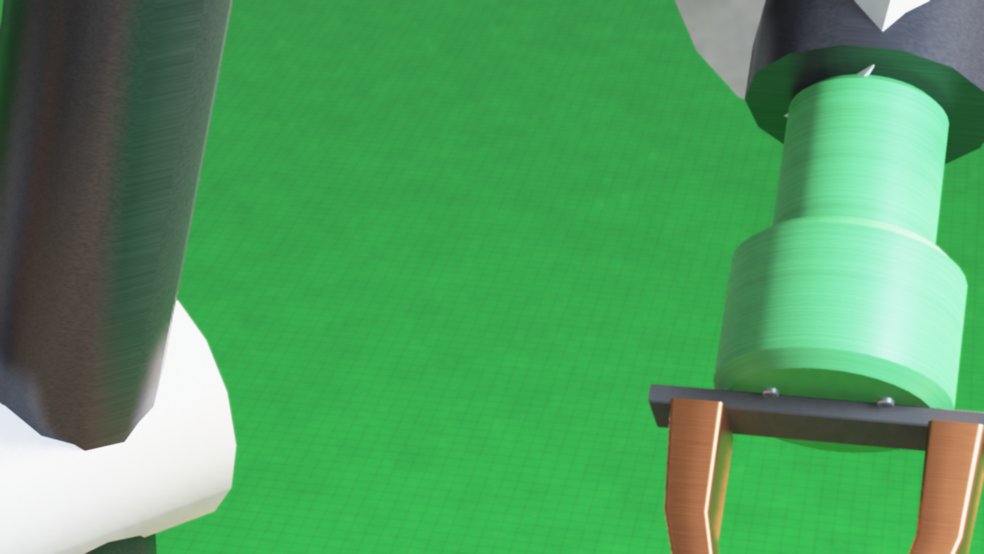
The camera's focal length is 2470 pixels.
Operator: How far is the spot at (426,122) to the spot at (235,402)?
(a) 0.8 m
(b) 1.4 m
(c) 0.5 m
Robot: (a)
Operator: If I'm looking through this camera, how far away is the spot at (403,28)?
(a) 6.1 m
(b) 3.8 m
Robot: (b)
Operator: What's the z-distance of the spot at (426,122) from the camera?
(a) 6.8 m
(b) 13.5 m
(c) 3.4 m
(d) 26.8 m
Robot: (c)
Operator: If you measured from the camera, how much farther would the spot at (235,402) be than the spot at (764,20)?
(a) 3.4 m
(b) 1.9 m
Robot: (b)
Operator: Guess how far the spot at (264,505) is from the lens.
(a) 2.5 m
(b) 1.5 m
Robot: (a)
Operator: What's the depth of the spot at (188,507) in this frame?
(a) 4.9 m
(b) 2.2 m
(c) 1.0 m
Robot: (c)
